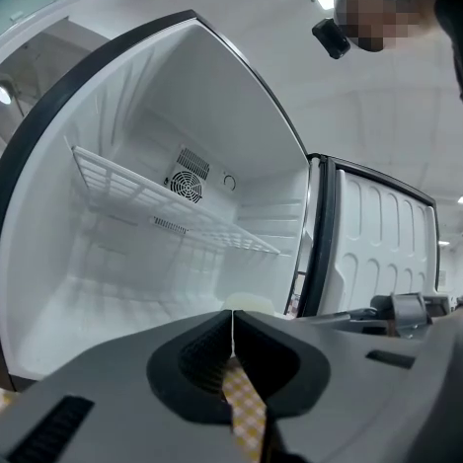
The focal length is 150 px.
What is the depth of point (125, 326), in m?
0.161
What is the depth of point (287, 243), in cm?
31.0
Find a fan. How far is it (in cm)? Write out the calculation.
Location: (184, 183)
Endpoints: (172, 176), (201, 192)
Size in the image = √((201 - 172)² + (192 - 176)²) = 33 px
True size ≈ 7.7 cm
Distance from the camera = focal length · true size / size in the image = 150 · 7.7 / 33 = 35.0 cm
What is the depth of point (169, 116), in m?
0.266
